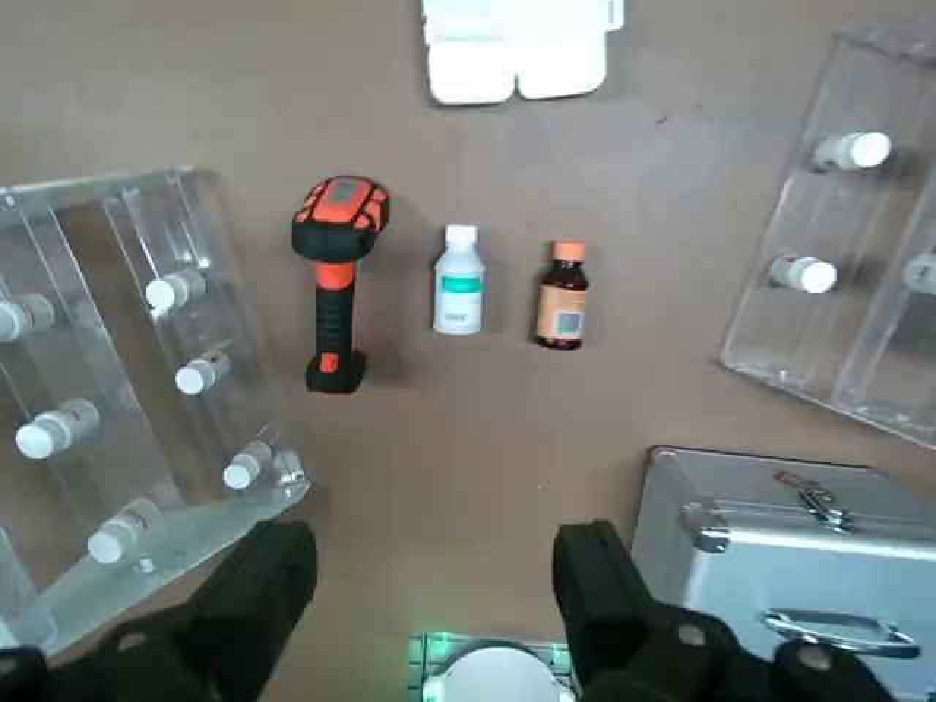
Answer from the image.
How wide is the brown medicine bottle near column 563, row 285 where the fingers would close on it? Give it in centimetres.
4.3 cm
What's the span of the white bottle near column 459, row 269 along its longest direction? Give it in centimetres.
9.8 cm
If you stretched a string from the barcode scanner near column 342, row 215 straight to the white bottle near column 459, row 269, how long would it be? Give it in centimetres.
11.3 cm
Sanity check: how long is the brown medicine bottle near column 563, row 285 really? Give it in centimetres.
9.9 cm
